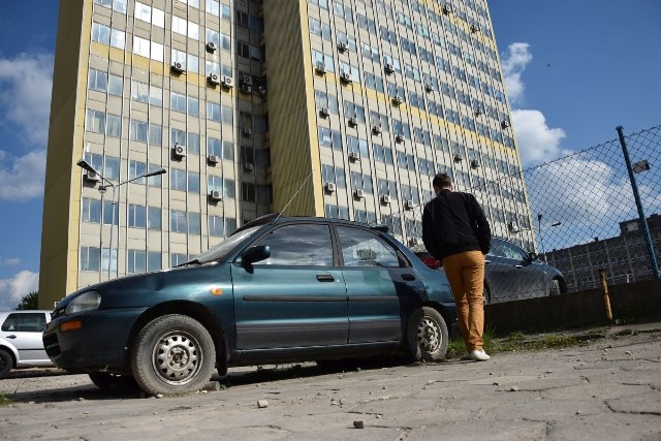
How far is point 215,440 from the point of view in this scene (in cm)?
219

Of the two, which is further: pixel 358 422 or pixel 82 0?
pixel 82 0

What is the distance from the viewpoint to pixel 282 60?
42062mm

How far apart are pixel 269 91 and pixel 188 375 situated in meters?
40.6

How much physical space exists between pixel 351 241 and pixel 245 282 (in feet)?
4.72

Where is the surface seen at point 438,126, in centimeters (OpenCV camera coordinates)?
(1057, -921, 5034)

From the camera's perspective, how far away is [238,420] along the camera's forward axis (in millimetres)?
2650

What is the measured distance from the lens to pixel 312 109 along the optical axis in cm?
3944

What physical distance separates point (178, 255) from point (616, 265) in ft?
100

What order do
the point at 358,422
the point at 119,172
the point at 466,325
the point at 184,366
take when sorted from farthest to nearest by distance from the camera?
the point at 119,172 → the point at 466,325 → the point at 184,366 → the point at 358,422

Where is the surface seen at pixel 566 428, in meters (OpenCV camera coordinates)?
(0.90, 0.79, 1.96)

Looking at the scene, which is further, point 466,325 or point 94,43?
point 94,43

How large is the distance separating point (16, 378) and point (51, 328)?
8.38 metres

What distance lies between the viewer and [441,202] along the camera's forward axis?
5.60m

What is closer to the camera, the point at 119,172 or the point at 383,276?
the point at 383,276

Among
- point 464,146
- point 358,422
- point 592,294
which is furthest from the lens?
point 464,146

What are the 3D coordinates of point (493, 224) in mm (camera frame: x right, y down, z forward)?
(3156, 80, 9969)

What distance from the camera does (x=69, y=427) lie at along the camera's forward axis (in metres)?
2.79

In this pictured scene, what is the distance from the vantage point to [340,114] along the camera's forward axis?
41.7m

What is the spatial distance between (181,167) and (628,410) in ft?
118

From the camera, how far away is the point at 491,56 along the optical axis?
205 feet

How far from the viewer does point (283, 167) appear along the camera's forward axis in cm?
4053

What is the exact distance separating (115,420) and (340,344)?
98.0 inches
